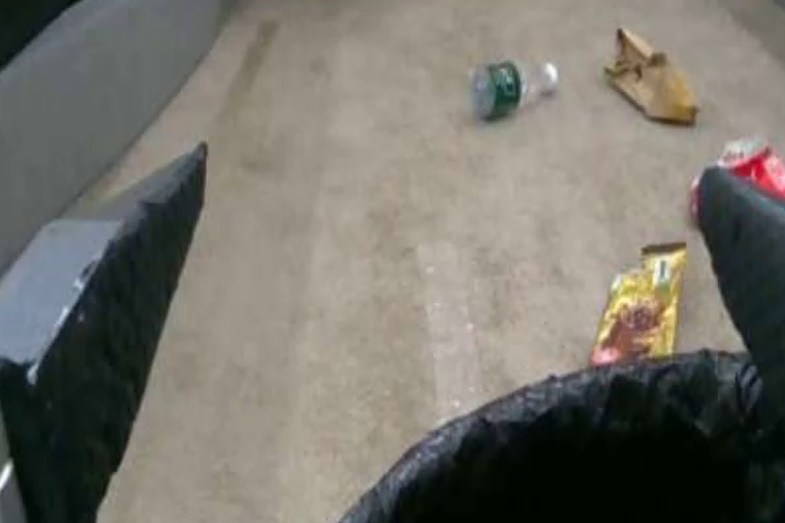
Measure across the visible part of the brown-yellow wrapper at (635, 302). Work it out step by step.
Actual size ≈ 7.4 cm
Edge pixels: (606, 299), (679, 308)
Size in the image = √((679 - 606)² + (308 - 299)²) = 74 px
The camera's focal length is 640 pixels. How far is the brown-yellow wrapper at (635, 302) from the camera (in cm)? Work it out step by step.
Distance from the camera = focal length · actual size / size in the image = 640 · 7.4 / 74 = 64.0 cm
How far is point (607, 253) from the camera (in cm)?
77.4
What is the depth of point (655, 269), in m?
0.720
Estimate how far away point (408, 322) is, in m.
0.708
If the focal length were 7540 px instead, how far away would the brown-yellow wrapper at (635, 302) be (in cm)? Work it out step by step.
Distance from the camera = focal length · actual size / size in the image = 7540 · 7.4 / 74 = 754.0 cm
